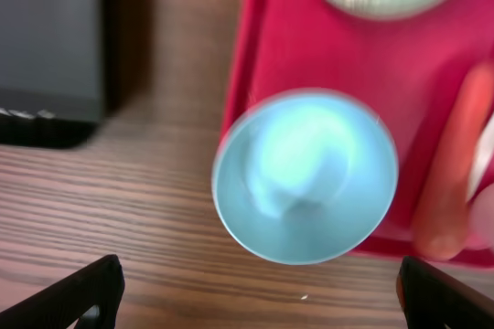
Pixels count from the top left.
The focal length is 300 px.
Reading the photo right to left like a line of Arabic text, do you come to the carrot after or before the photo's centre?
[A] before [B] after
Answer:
[A]
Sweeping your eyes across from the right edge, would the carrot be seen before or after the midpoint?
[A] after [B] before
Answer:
[B]
